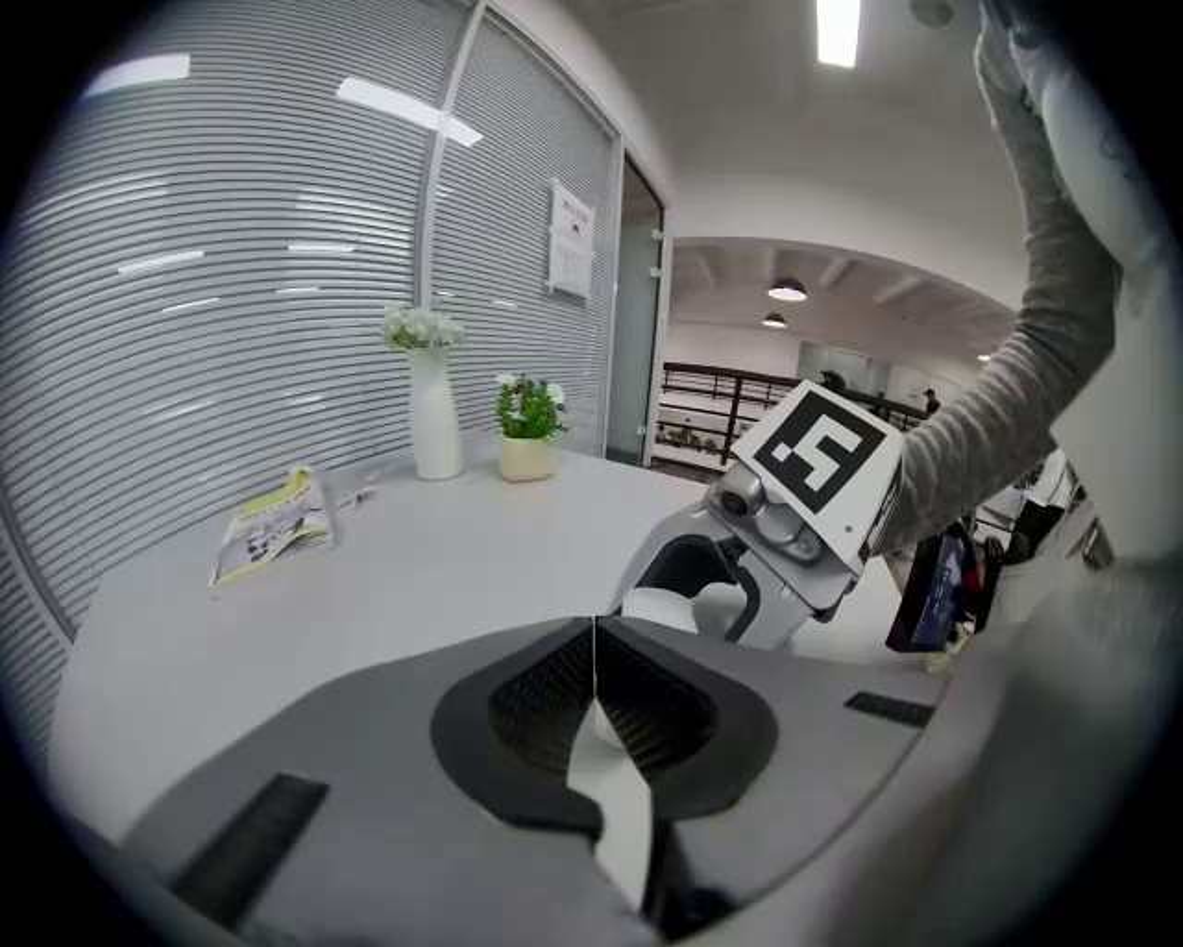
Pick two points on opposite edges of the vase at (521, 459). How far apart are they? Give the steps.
True size: about 10.0 cm
Opposite edges: (500, 459), (553, 459)
Size in the image = 553 - 500 = 53 px
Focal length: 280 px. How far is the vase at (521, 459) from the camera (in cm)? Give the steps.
Distance from the camera = focal length * true size / size in the image = 280 * 10.0 / 53 = 52.8 cm
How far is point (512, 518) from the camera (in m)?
0.386
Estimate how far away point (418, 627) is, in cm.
21.0
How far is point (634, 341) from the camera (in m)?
2.359
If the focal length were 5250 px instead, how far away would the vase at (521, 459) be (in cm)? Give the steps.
Distance from the camera = focal length * true size / size in the image = 5250 * 10.0 / 53 = 990.6 cm
